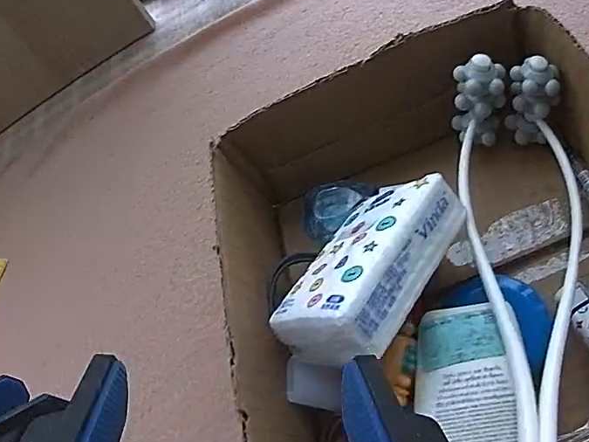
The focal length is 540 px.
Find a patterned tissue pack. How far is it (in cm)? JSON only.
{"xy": [370, 287], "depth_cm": 16.9}
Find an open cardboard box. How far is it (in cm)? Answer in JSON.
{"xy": [239, 287], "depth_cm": 21.6}
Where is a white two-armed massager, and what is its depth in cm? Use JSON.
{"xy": [480, 96], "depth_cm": 20.7}
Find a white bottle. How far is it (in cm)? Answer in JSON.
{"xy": [470, 392], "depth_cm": 16.4}
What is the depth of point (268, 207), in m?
0.279
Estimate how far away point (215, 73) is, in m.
0.383
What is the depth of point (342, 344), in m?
0.172
